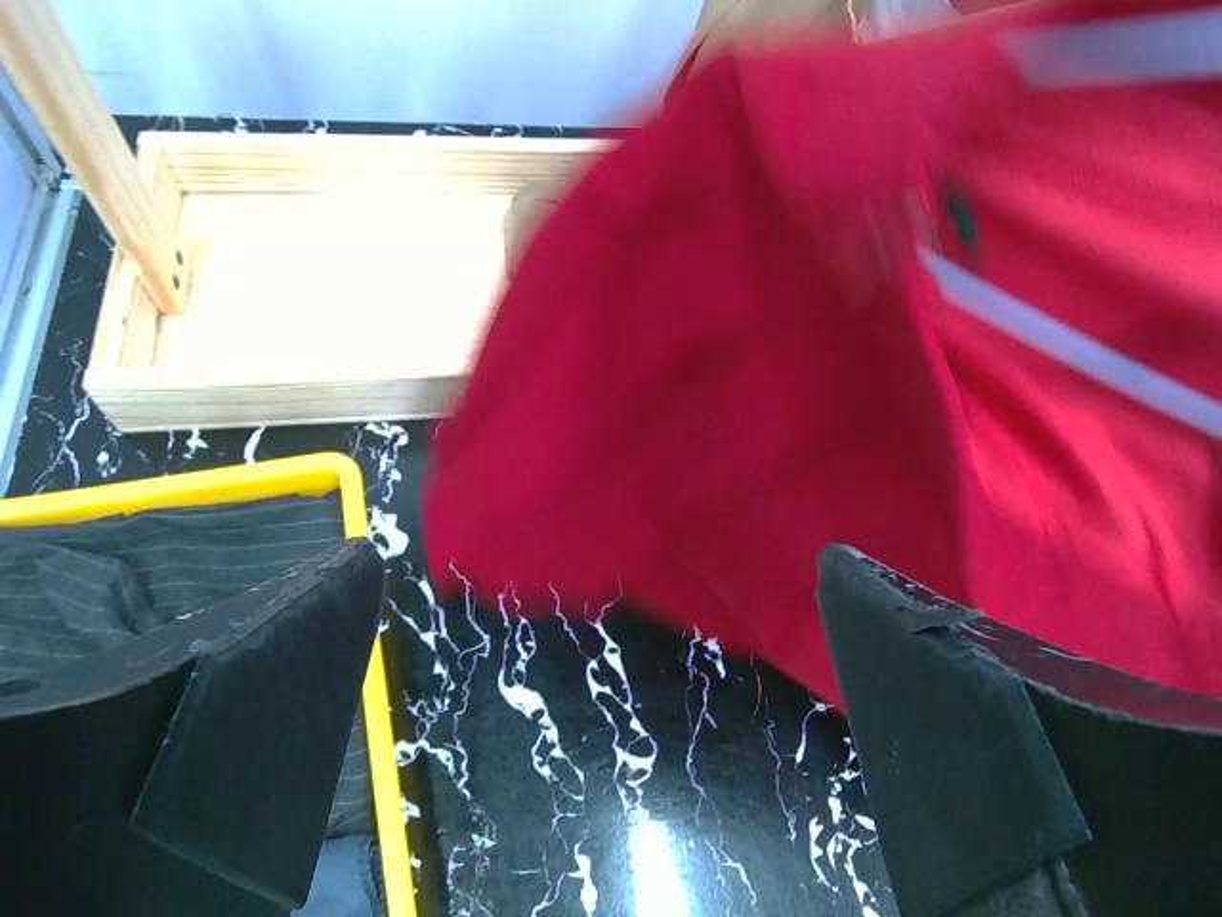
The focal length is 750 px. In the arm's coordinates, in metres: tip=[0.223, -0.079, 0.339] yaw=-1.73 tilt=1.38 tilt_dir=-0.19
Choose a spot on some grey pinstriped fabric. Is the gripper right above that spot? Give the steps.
Grey pinstriped fabric: pixel (86, 587)
Where the gripper would land: (530, 771)
Gap right in the picture ≈ -0.251 m
Gap up in the picture ≈ 0.080 m
Picture right, in the arm's axes = (cos(yaw), sin(yaw)) = (cos(-1.73), sin(-1.73)) = (-0.159, -0.987)
Picture up, in the arm's axes = (-sin(yaw), cos(yaw)) = (0.987, -0.159)
Move = gap right × picture right + gap up × picture up = -0.251 × (-0.159, -0.987) + 0.080 × (0.987, -0.159) = (0.119, 0.235) m
New position = tip + move = (0.223, -0.079) + (0.119, 0.235) = (0.342, 0.156) m
Distance to move = √(0.119² + 0.235²) = 0.263 m
Lined up (within 0.02 m)? 0.263 ≥ 0.02, so no
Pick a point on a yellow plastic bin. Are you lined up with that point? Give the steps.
Yellow plastic bin: pixel (325, 472)
Where the gripper would land: (530, 771)
Gap right in the picture ≈ -0.134 m
Gap up in the picture ≈ 0.155 m
Picture right, in the arm's axes = (cos(yaw), sin(yaw)) = (cos(-1.73), sin(-1.73)) = (-0.159, -0.987)
Picture up, in the arm's axes = (-sin(yaw), cos(yaw)) = (0.987, -0.159)
Move = gap right × picture right + gap up × picture up = -0.134 × (-0.159, -0.987) + 0.155 × (0.987, -0.159) = (0.174, 0.108) m
New position = tip + move = (0.223, -0.079) + (0.174, 0.108) = (0.397, 0.029) m
Distance to move = √(0.174² + 0.108²) = 0.205 m
Lined up (within 0.02 m)? 0.205 ≥ 0.02, so no
